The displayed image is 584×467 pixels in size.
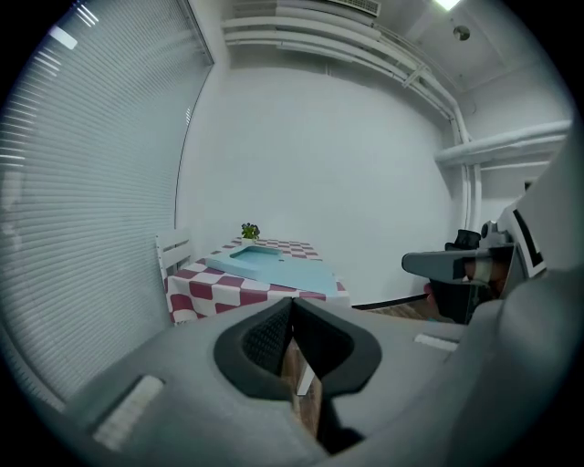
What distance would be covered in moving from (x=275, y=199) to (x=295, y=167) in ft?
1.048

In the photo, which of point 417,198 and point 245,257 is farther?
point 417,198

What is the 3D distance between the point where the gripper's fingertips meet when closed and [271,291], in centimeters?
30.9

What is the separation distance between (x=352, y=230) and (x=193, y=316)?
1273 millimetres

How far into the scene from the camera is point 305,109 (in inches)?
39.50

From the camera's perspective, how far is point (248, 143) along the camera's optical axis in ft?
3.350

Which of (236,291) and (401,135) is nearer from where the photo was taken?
(236,291)

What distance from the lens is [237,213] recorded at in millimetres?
1111

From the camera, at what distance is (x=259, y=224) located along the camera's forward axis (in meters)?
1.140

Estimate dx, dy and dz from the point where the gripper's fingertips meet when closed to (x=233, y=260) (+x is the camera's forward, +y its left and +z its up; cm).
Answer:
(38.7, 23.1, -4.9)

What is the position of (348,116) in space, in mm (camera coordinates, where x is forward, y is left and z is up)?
(1035, -544, 1135)

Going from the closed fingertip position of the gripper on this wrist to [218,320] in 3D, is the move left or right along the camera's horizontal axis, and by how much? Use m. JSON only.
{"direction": "left", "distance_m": 0.048}

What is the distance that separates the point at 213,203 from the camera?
3.543 feet

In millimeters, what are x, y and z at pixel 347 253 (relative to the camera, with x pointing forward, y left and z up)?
(1242, -525, -185)

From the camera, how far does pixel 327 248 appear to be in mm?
1218

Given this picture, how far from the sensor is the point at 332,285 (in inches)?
17.58

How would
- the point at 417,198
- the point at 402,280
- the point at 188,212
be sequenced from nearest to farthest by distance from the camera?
the point at 188,212, the point at 417,198, the point at 402,280

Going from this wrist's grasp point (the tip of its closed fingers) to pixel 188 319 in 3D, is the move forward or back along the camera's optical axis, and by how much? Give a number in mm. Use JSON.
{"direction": "forward", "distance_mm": 258}

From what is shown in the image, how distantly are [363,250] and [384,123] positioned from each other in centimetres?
138.2

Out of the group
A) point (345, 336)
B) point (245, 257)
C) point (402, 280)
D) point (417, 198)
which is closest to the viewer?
point (345, 336)

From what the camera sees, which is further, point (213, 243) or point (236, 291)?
point (213, 243)

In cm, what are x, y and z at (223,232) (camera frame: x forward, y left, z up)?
(112.6, 59.6, 1.3)

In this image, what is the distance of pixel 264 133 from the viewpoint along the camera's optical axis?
101.7cm

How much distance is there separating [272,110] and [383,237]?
1616mm

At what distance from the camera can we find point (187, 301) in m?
0.374

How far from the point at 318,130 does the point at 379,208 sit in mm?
923

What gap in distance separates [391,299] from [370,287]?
434 mm
